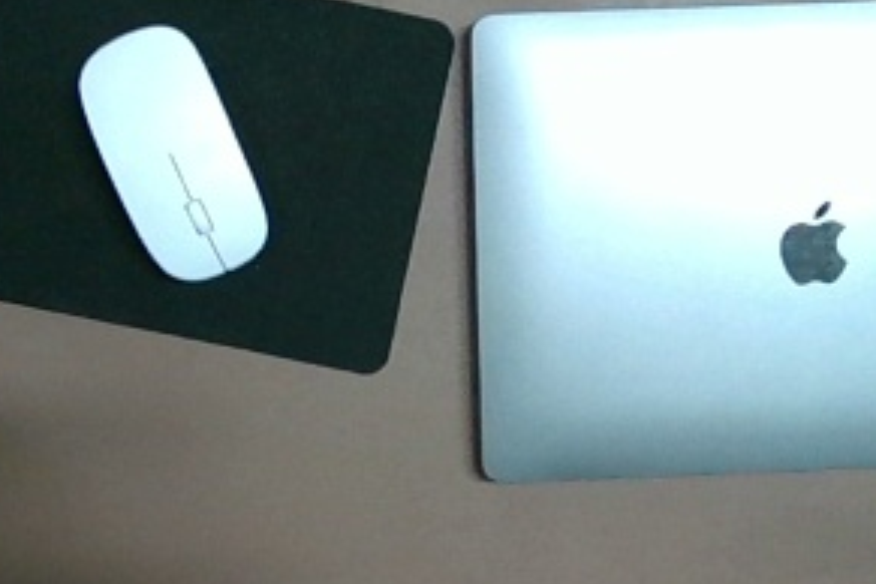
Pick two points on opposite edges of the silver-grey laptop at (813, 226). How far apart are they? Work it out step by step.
True span ~ 20.7 cm
Edge pixels: (806, 6), (822, 464)
Apparent span = sqrt((822 - 806)**2 + (464 - 6)**2) = 458 px
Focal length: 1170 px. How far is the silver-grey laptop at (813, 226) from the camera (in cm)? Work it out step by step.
Distance = focal length * true span / apparent span = 1170 * 20.7 / 458 = 52.9 cm
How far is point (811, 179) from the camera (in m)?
0.523
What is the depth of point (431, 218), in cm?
53.2
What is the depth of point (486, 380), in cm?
53.7
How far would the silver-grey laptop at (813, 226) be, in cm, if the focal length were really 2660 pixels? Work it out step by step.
Distance = focal length * true span / apparent span = 2660 * 20.7 / 458 = 120.2 cm
